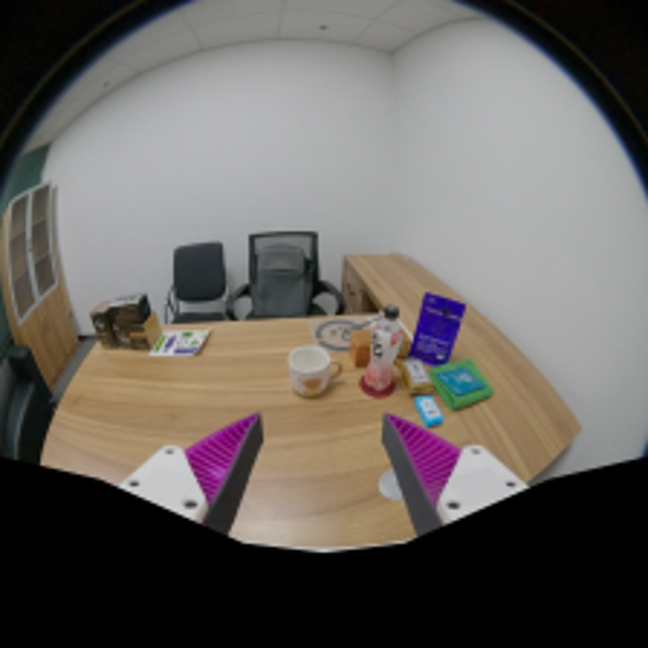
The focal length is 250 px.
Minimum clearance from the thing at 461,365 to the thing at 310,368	229 mm
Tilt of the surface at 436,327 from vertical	11°
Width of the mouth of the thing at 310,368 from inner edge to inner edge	82 mm
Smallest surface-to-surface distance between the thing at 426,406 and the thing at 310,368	197 mm
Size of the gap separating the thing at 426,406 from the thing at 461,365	39 mm
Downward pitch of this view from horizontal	32°
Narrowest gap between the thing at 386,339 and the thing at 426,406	63 mm
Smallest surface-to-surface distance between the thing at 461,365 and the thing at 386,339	118 mm
